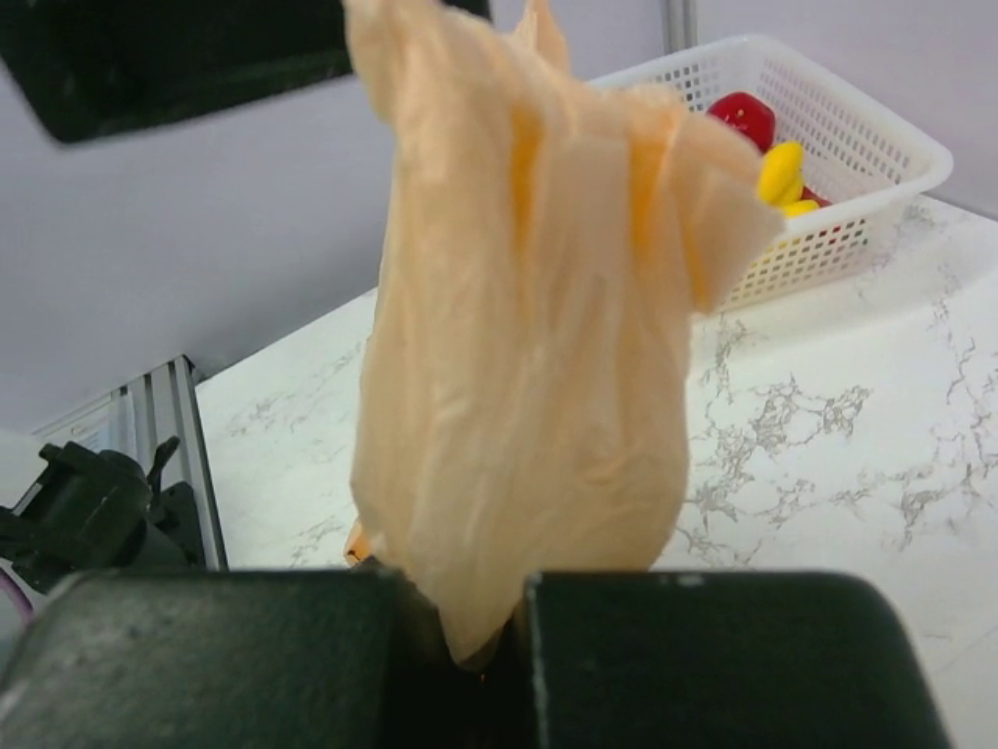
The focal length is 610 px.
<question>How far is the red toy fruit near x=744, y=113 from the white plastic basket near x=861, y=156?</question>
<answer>13.1 centimetres</answer>
